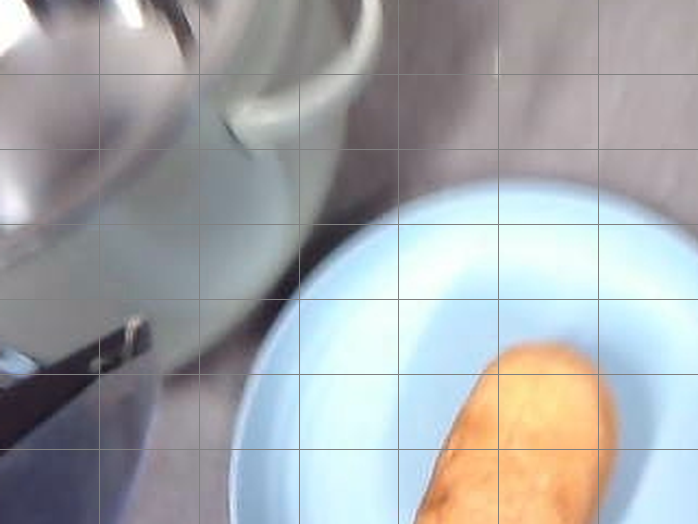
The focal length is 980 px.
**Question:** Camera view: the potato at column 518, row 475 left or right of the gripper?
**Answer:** Going by the photo, right.

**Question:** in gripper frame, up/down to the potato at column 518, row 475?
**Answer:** Moving 12.6 cm down aligns it.

